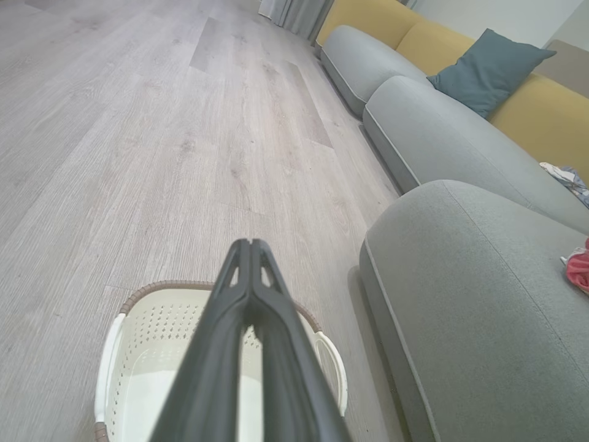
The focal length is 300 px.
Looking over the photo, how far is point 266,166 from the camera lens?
1.032 meters

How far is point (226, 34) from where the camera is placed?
201.0cm

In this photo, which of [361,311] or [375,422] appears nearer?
[375,422]

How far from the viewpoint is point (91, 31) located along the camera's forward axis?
1125 millimetres

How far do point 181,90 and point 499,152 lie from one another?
1193 millimetres

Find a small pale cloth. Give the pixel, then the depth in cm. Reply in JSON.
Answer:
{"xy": [567, 177], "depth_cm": 119.8}

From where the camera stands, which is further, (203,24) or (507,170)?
(203,24)

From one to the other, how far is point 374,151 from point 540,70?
3.531 feet

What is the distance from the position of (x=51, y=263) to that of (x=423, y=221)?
69.8cm

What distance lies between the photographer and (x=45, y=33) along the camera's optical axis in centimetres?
95.6

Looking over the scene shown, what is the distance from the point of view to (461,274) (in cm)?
52.8

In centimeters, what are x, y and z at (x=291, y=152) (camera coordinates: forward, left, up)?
(119.1, 1.6, 27.2)

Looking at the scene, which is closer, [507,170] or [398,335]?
[398,335]

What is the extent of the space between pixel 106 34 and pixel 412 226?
144.3cm

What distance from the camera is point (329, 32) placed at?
2658mm

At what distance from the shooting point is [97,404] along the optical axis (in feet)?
0.898

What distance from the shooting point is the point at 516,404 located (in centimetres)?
40.6

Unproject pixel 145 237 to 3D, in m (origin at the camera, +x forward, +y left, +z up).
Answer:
(0.606, 0.315, -0.035)
